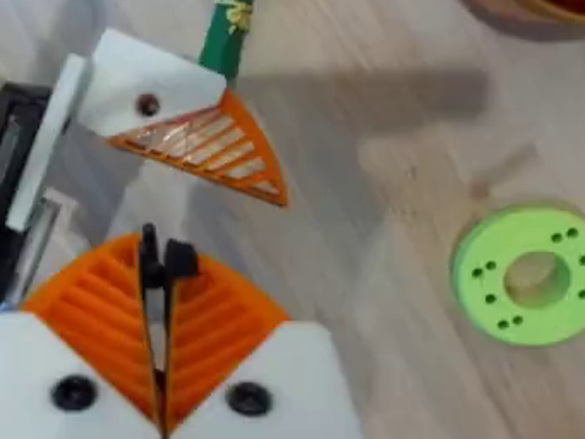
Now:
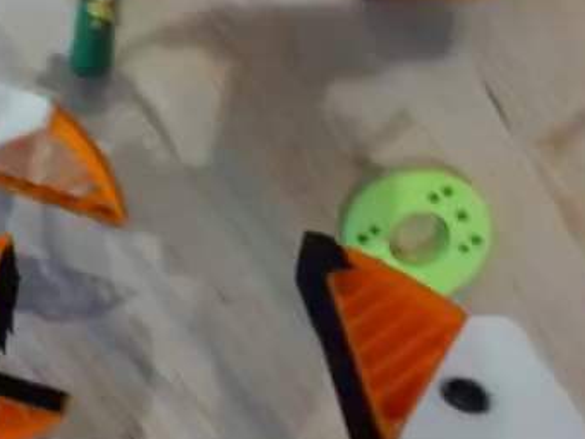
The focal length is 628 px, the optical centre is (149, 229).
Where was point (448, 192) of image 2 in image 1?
[572, 234]
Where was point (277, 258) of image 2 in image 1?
[379, 283]
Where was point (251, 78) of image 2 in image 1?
[376, 98]
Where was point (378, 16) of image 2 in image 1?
[513, 49]
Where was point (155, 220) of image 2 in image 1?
[259, 231]
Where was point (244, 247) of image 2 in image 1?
[347, 268]
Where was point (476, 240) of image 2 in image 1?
out of view
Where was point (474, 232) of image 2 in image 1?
out of view
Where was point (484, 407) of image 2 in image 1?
on the gripper
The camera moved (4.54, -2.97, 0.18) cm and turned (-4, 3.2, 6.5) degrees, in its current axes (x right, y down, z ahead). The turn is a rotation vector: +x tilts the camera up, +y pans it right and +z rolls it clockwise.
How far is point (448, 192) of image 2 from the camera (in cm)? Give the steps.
Match in image 1: (572, 234)
Lens distortion: small
Without the rotation = (572, 234) rotated by (4, -3.2, -6.5) degrees = (520, 146)
Shift in x = 520 − 448 = 72 px
Pixels from centre = 520 − 149 = 371 px
Depth = (focal length × move right − pixels from centre × move ahead) / shift = (628 × 4.54 − 371 × 0.18) / 72 = (2851.12 − 66.78) / 72 = 2784.34 / 72 = 38.7 cm
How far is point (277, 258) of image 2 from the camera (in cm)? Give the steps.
Match in image 1: (379, 283)
Lens distortion: small
Without the rotation = (379, 283) rotated by (4, -3.2, -6.5) degrees = (342, 215)
Shift in x = 342 − 277 = 65 px
Pixels from centre = 342 − 149 = 193 px
Depth = (focal length × move right − pixels from centre × move ahead) / shift = (628 × 4.54 − 193 × 0.18) / 65 = (2851.12 − 34.74) / 65 = 2816.38 / 65 = 43.3 cm
